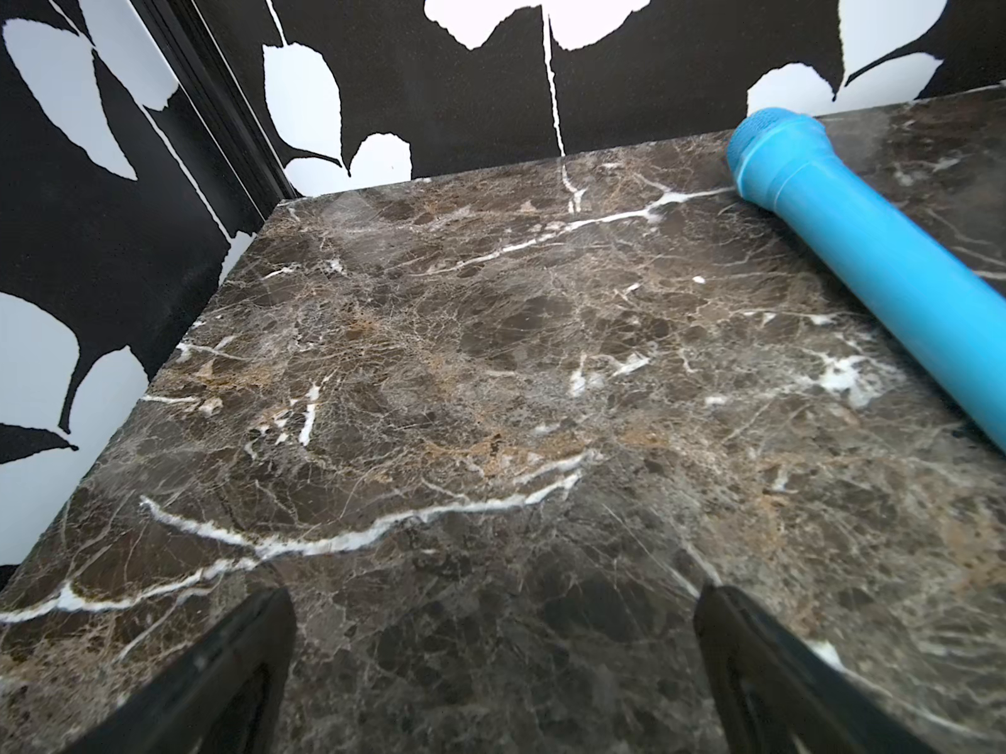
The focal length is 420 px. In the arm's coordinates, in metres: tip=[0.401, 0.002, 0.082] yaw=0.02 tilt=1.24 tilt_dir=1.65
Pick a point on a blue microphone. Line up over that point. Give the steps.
Blue microphone: at (967, 359)
Spot straight below the gripper: (530, 670)
Offset right in the image ≈ 0.173 m
Offset up in the image ≈ 0.080 m
Image right, in the arm's axes = (cos(yaw), sin(yaw)) = (cos(0.02), sin(0.02)) = (1.000, 0.020)
Image up, in the arm's axes = (-sin(yaw), cos(yaw)) = (-0.020, 1.000)
Move = offset right × image right + offset up × image up = 0.173 × (1.000, 0.020) + 0.080 × (-0.020, 1.000) = (0.171, 0.083) m
Goal = tip + move = (0.401, 0.002) + (0.171, 0.083) = (0.572, 0.085) m
Distance to move = √(0.171² + 0.083²) = 0.190 m
Lined up before moving (within 0.02 m)? 0.190 ≥ 0.02, so no
